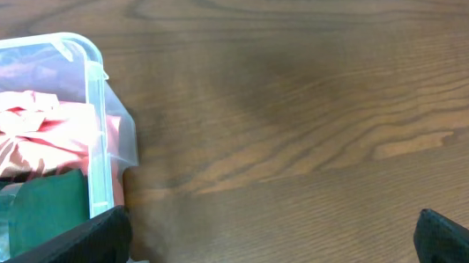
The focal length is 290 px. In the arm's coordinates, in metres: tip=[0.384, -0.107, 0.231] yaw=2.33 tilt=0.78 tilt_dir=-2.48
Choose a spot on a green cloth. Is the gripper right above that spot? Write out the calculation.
Green cloth: at (49, 210)
Spot straight below the gripper: (253, 229)
Error right in the picture: about -0.170 m
Error up in the picture: about 0.013 m
Picture right, in the arm's axes = (cos(yaw), sin(yaw)) = (cos(2.33), sin(2.33)) = (-0.688, 0.725)
Picture up, in the arm's axes = (-sin(yaw), cos(yaw)) = (-0.725, -0.688)
Move = error right * picture right + error up * picture up = -0.170 * (-0.688, 0.725) + 0.013 * (-0.725, -0.688) = (0.108, -0.132) m
New position = tip + move = (0.384, -0.107) + (0.108, -0.132) = (0.492, -0.239) m
Length of the move = sqrt(0.108^2 + (-0.132)^2) = 0.171 m
Lined up (within 0.02 m)? 0.171 >= 0.02, so no
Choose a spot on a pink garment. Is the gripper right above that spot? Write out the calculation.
Pink garment: at (45, 127)
Spot straight below the gripper: (253, 229)
Error right in the picture: about -0.201 m
Error up in the picture: about 0.089 m
Picture right, in the arm's axes = (cos(yaw), sin(yaw)) = (cos(2.33), sin(2.33)) = (-0.688, 0.725)
Picture up, in the arm's axes = (-sin(yaw), cos(yaw)) = (-0.725, -0.688)
Move = error right * picture right + error up * picture up = -0.201 * (-0.688, 0.725) + 0.089 * (-0.725, -0.688) = (0.074, -0.207) m
New position = tip + move = (0.384, -0.107) + (0.074, -0.207) = (0.458, -0.314) m
Length of the move = sqrt(0.074^2 + (-0.207)^2) = 0.220 m
Lined up (within 0.02 m)? 0.220 >= 0.02, so no
